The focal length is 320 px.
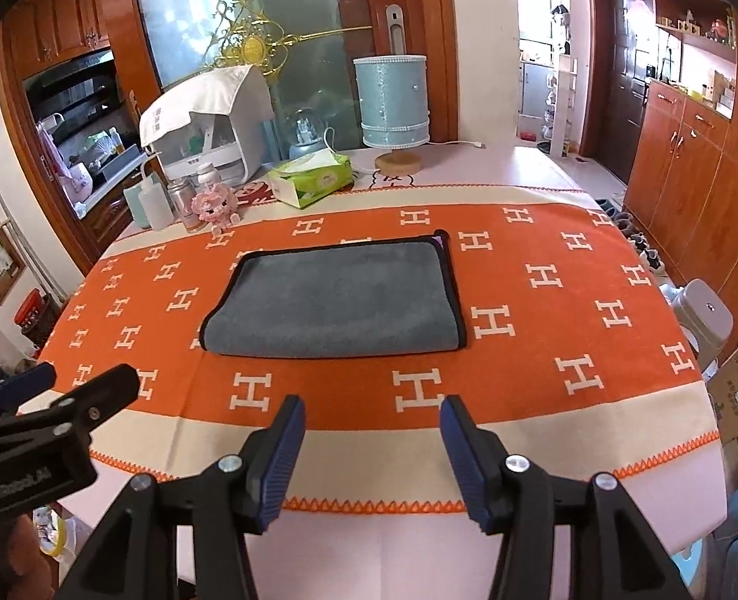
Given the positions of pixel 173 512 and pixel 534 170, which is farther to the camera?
pixel 534 170

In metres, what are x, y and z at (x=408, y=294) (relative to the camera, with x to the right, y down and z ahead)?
(0.045, -0.006, 0.363)

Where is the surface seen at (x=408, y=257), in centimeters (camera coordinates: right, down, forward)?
(5.2, -5.6, 41.4)

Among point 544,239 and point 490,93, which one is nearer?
point 544,239

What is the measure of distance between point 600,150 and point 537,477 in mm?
3539

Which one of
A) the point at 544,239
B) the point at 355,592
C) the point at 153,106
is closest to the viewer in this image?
the point at 355,592

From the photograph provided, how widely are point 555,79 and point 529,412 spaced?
10.229 feet

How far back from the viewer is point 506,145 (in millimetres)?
719

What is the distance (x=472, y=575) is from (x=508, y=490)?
19.4 centimetres

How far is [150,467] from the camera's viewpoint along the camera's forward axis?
0.25m

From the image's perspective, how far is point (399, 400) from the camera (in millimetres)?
290

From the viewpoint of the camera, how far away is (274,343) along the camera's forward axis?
33.3 centimetres

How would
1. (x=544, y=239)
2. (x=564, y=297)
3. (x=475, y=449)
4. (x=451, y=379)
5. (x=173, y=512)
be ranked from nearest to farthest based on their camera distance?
1. (x=173, y=512)
2. (x=475, y=449)
3. (x=451, y=379)
4. (x=564, y=297)
5. (x=544, y=239)

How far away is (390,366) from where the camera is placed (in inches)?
12.47

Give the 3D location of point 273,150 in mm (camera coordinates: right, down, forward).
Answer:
(-269, -428, 805)

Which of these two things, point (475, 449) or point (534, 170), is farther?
point (534, 170)

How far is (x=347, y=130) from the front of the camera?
2.602ft

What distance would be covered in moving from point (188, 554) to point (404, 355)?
12.10 inches

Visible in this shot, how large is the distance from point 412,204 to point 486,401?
366 millimetres

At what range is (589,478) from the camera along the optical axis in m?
0.20

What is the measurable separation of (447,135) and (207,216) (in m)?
0.61

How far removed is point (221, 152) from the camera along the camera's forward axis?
625 millimetres

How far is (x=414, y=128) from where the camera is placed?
1.752 ft
